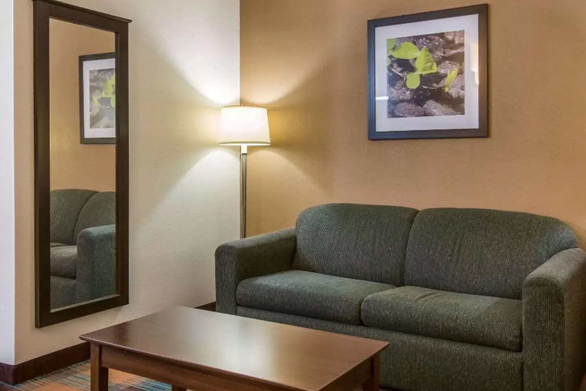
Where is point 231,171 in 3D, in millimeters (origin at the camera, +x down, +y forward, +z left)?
(-182, 4398, 452)

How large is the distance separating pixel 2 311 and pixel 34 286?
0.61 feet

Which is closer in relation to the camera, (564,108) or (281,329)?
(281,329)

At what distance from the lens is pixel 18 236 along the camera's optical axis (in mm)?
3023

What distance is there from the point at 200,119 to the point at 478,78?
6.14 feet

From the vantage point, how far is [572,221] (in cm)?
319

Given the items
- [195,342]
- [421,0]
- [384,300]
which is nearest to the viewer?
[195,342]

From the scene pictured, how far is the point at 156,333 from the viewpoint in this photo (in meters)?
2.41

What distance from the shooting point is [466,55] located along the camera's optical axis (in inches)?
135

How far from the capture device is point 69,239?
3.28m

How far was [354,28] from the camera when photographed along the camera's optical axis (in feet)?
12.7

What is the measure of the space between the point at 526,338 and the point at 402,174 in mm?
1471

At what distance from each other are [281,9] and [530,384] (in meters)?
2.93

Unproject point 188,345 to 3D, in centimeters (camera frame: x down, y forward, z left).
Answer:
(54, 226, 38)

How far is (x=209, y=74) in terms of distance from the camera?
4175 mm

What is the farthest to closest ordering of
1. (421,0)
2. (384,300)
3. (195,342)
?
(421,0)
(384,300)
(195,342)

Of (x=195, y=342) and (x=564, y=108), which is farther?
(x=564, y=108)

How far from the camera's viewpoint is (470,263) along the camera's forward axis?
125 inches

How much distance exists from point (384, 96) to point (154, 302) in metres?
1.96

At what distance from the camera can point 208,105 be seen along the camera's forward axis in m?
4.17

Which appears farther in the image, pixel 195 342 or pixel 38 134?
pixel 38 134

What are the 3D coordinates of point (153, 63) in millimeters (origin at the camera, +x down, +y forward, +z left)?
(-839, 3735, 881)

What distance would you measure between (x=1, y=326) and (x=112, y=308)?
0.61 meters
